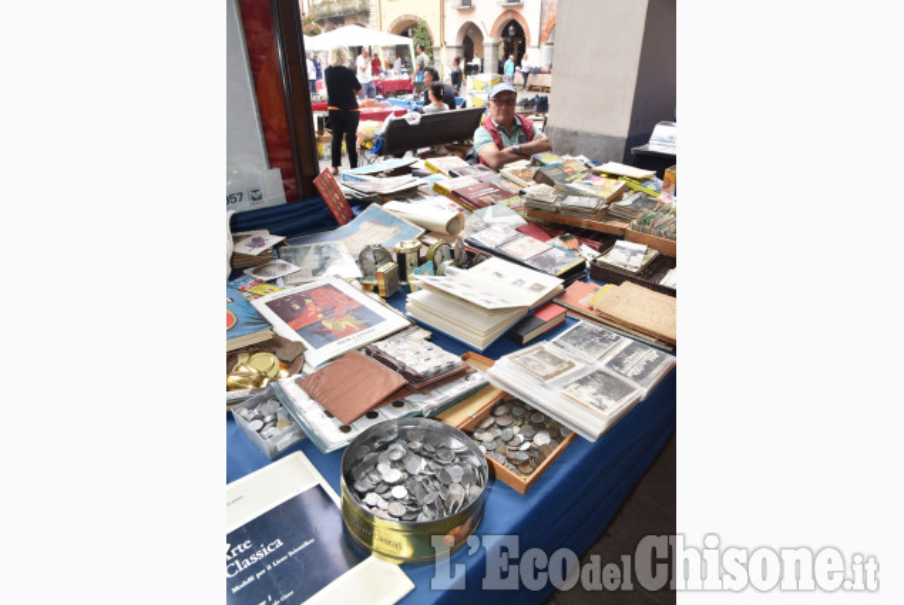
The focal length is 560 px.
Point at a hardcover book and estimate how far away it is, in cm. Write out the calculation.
Pixel: (328, 318)
Edges: (255, 308), (407, 325)
Apparent size = sqrt((407 - 255)**2 + (325 - 308)**2) = 153 px
Actual size ~ 28.8 cm
Distance = focal length * actual size / apparent size = 560 * 28.8 / 153 = 105.4 cm
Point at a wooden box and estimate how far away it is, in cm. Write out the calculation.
Pixel: (480, 412)
Edges: (461, 356), (535, 481)
Apparent size = sqrt((535 - 461)**2 + (481 - 356)**2) = 145 px
Actual size ~ 21.9 cm
Distance = focal length * actual size / apparent size = 560 * 21.9 / 145 = 84.6 cm
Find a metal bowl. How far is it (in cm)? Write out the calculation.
Pixel: (413, 488)
Edges: (342, 501), (489, 474)
Apparent size = sqrt((489 - 342)**2 + (501 - 474)**2) = 149 px
Actual size ~ 18.2 cm
Distance = focal length * actual size / apparent size = 560 * 18.2 / 149 = 68.4 cm
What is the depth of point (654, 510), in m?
1.29
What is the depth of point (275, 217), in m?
1.42
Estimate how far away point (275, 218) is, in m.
1.42
